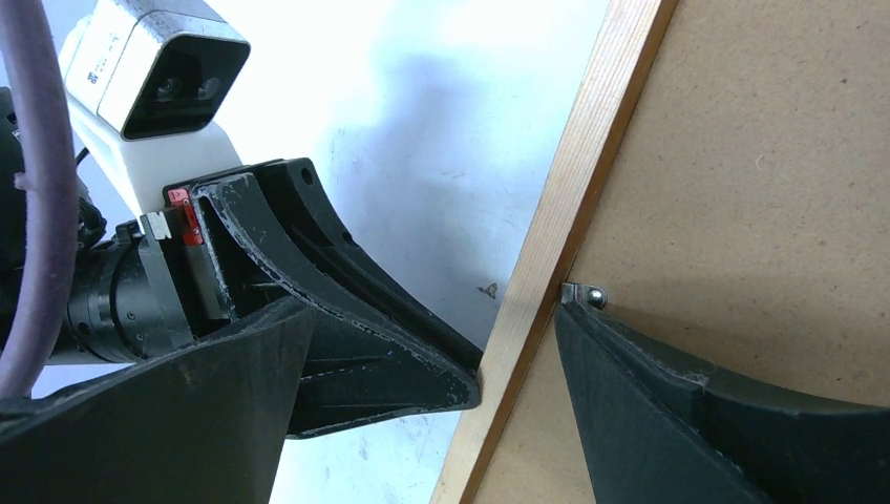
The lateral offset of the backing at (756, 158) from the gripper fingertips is 8.0 cm to the right.
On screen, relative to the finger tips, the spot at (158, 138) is higher.
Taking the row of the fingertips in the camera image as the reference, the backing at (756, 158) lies above it.
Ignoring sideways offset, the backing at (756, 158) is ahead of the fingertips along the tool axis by 0.6 cm.
